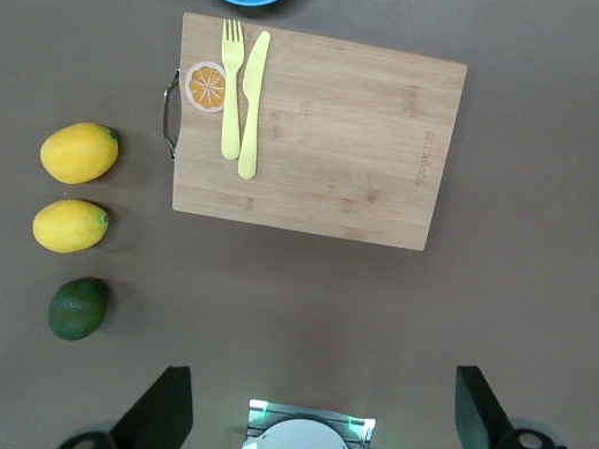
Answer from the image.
tool tip to the orange at (206, 76):
0.434 metres
